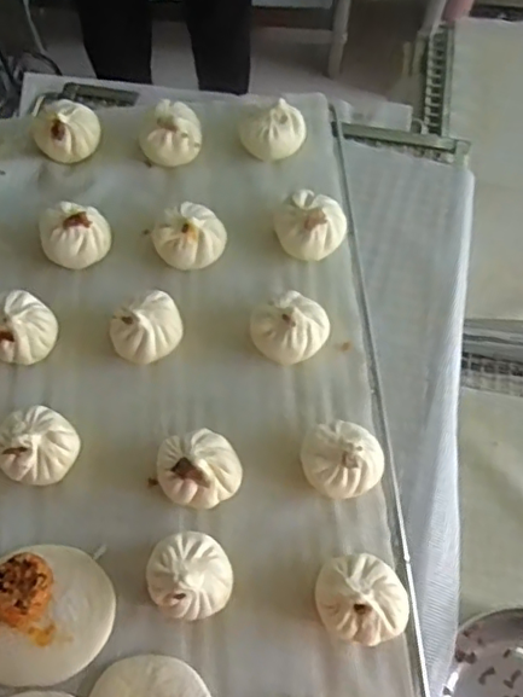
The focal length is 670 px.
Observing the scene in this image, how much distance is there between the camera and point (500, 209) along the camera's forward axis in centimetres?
68.5

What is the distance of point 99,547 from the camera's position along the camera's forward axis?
1.533 ft

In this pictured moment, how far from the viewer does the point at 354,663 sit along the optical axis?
0.438m

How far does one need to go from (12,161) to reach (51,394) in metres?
0.231

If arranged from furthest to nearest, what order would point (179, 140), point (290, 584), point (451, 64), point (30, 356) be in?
point (451, 64), point (179, 140), point (30, 356), point (290, 584)

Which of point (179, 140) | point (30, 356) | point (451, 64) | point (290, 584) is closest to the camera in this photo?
point (290, 584)

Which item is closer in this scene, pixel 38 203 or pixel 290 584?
pixel 290 584

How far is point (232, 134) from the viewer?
616mm

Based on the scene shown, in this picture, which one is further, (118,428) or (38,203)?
(38,203)

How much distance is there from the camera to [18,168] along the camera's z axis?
1.961 ft

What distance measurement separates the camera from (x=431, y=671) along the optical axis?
0.449m

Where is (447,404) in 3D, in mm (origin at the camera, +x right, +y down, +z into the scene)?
(143, 43, 526)

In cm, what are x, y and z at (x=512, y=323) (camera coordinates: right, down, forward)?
(22.8, -2.3, 62.6)

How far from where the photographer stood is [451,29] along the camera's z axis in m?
0.784

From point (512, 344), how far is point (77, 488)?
1.311 feet

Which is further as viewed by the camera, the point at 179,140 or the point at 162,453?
the point at 179,140

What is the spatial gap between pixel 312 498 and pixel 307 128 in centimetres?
33.8

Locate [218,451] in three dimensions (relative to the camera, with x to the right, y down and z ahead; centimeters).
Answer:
(-3.0, 7.1, 46.1)

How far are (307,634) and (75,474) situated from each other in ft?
0.651

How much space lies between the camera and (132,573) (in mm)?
460

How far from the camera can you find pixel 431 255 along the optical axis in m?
0.585

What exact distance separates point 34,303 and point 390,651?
354 millimetres

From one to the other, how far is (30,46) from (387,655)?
5.865 feet
